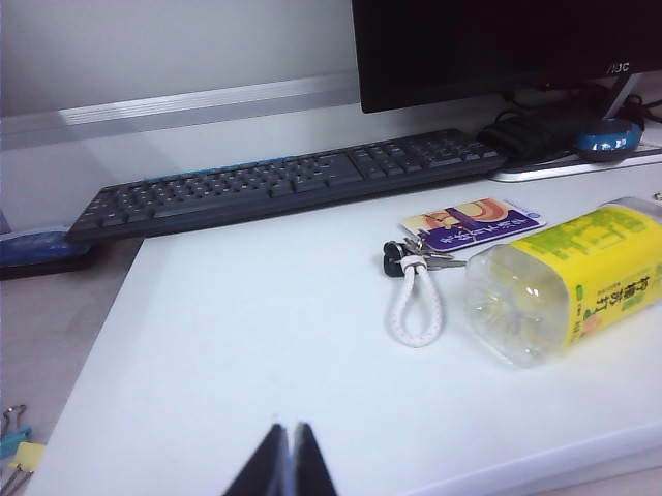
Which side of the bottle at (543,289), right or left in the image, would need padding to protect it from a sideways knock against the blue clip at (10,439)? left
Zoomed in at the bottom of this image and scrolling up, which of the blue clip or the bottle at (543,289) comes into view first? the blue clip
If a crop mistakenly cut the blue clip out of the photo, which half was removed, right or left? left
